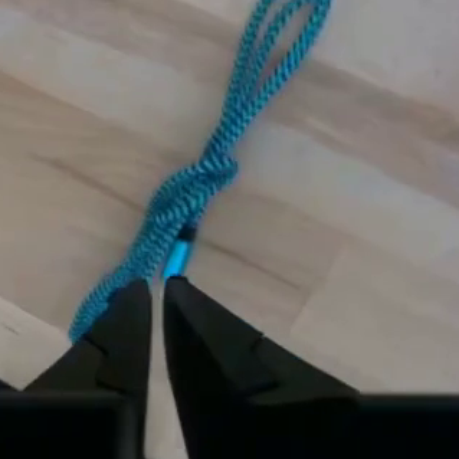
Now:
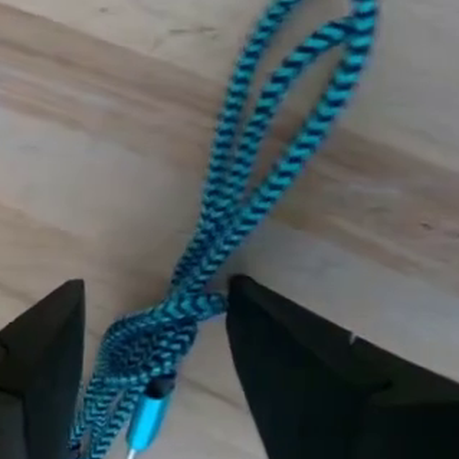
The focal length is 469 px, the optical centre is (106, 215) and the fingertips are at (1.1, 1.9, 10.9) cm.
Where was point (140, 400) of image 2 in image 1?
[174, 241]
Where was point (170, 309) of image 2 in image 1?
[203, 166]
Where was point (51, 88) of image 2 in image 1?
[127, 27]
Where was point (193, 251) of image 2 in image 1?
[219, 131]
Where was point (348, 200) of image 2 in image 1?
[316, 106]
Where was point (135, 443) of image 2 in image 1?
[170, 272]
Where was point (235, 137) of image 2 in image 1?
[251, 54]
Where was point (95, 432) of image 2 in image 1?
[148, 259]
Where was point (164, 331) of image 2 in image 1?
[198, 182]
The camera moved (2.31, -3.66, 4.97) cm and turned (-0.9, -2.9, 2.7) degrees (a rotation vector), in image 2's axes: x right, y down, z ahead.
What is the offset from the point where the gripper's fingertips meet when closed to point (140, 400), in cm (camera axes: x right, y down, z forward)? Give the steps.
In image 1: (174, 241)
Lens distortion: small
Without the rotation = (174, 241) rotated by (0.9, 2.9, -2.7) degrees = (199, 230)
Disparity in y = 230 - 400 = -170 px
Pixels from centre = 230 - 215 = 15 px
Depth = (focal length * move down - pixels from centre * move ahead) / disparity = (469 * (-3.66) - 15 * 4.97) / (-170) = (-1716.54 - 74.55) / (-170) = -1791.09 / (-170) = 10.5 cm
Right of the camera = (x - centre x) * depth / focal length = (140 - 106) * 10.5 / 469 = 0.8 cm
Down from the camera = (y - centre y) * depth / focal length = (400 - 215) * 10.5 / 469 = 4.1 cm
Offset = (right, down, depth) - fingertips = (0.8, 4.1, 10.5) - (1.1, 1.9, 10.9) = (-0.3, 2.2, -0.4) cm
Between the fingers? no
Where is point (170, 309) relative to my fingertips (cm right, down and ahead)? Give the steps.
In image 1: (203, 166)
Lens distortion: small
Without the rotation = (203, 166) rotated by (0.9, 2.9, -2.7) degrees = (226, 153)
Disparity in y = 153 - 309 = -156 px
Pixels from centre = 153 - 215 = -62 px
Depth = (focal length * move down - pixels from centre * move ahead) / disparity = (469 * (-3.66) - (-62) * 4.97) / (-156) = (-1716.54 - (-308.14)) / (-156) = -1408.4 / (-156) = 9.0 cm
Right of the camera = (x - centre x) * depth / focal length = (170 - 106) * 9.0 / 469 = 1.2 cm
Down from the camera = (y - centre y) * depth / focal length = (309 - 215) * 9.0 / 469 = 1.8 cm
Offset = (right, down, depth) - fingertips = (1.2, 1.8, 9.0) - (1.1, 1.9, 10.9) = (0.1, -0.1, -1.9) cm
Between the fingers? yes
